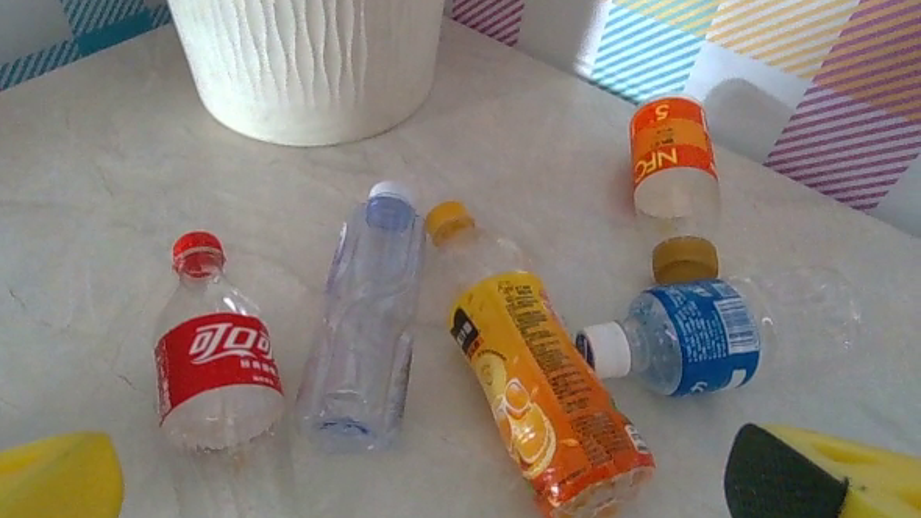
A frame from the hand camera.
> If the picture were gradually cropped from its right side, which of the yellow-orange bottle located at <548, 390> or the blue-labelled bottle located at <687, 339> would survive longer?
The yellow-orange bottle
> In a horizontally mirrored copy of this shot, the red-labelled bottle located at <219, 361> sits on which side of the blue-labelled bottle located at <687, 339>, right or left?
Right
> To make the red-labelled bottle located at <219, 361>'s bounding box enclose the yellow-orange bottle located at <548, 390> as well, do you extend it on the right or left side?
Right
